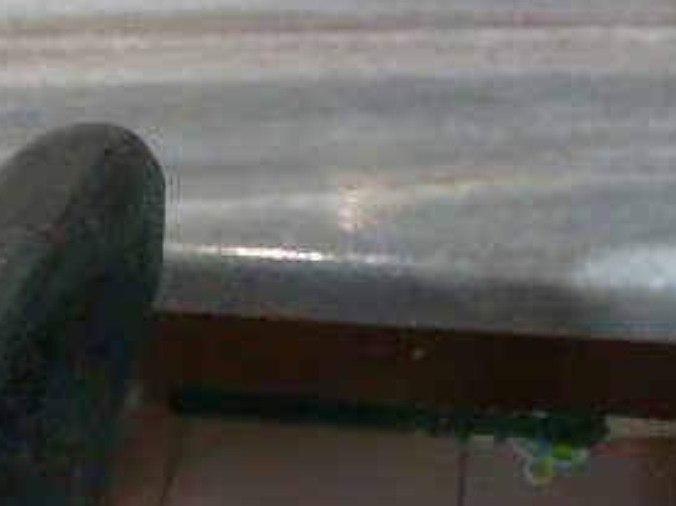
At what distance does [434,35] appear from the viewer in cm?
22.4

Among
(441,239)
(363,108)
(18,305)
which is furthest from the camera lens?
(363,108)

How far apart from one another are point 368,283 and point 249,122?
0.049 metres

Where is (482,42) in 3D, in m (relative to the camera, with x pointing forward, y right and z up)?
(0.222, 0.033, 0.048)

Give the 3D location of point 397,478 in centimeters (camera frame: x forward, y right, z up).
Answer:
(92.8, 5.5, -20.1)

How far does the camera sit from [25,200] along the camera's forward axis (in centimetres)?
8.1

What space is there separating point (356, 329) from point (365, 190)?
26 mm

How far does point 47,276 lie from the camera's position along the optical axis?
0.242ft

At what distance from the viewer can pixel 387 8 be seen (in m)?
0.234

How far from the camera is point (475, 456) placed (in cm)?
93.3

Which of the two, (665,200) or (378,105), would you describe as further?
(378,105)

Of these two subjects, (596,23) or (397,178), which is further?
(596,23)

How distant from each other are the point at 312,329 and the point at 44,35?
102 millimetres

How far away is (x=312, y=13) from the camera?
0.234 metres

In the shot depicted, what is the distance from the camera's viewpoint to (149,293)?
3.99 inches

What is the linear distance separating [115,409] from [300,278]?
0.288ft

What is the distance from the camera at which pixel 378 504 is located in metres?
0.914

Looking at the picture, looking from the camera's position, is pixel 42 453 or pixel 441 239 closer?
pixel 42 453

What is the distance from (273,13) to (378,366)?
0.093 m

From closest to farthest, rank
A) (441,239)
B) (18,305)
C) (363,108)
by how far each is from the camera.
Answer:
1. (18,305)
2. (441,239)
3. (363,108)

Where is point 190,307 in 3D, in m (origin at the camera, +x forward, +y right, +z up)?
(0.187, -0.027, -0.010)

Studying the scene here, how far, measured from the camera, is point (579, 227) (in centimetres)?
17.7

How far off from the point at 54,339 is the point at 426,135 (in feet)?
0.440
